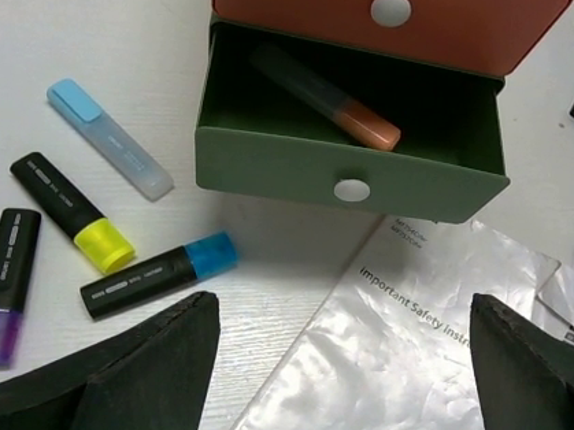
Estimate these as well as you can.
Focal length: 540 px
Question: If the orange highlighter at (373, 130) drifted to the right in the image, would it gain clearance from the yellow-capped highlighter at (62, 201)?
Answer: yes

Question: Suppose the yellow-capped highlighter at (62, 201) stays put and the orange highlighter at (373, 130) gets nudged away from it. Seen from the camera, does the orange highlighter at (373, 130) slide left or right?
Answer: right

